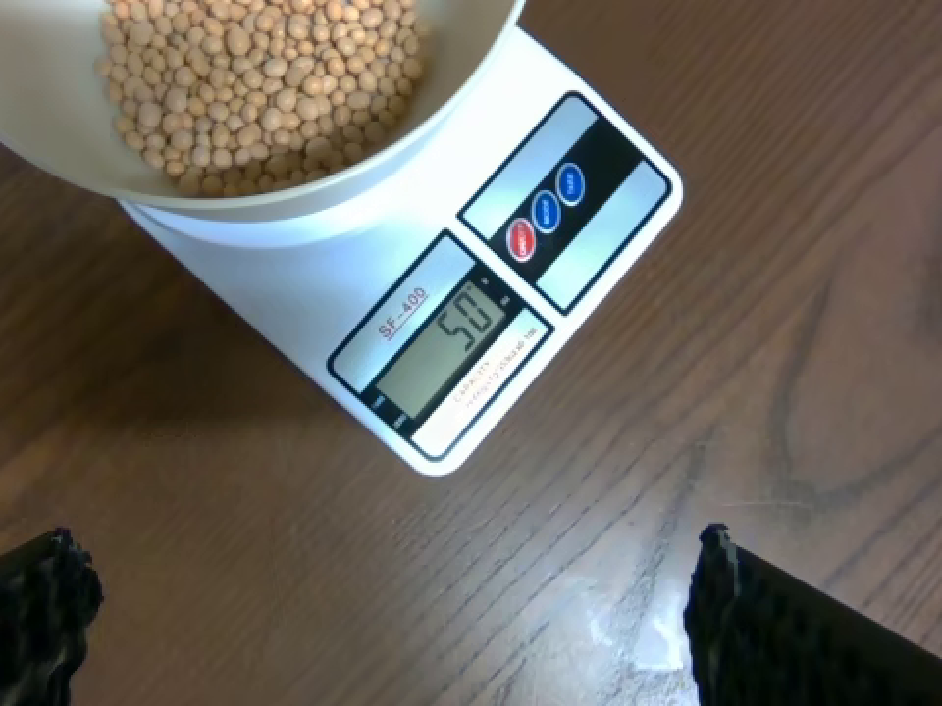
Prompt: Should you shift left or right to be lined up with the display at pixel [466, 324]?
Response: right

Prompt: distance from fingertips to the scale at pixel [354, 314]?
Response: 14.9 cm

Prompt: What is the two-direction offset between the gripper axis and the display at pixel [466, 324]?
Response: right: 2.5 cm, then down: 2.3 cm

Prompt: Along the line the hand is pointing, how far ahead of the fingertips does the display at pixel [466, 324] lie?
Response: 14.8 cm

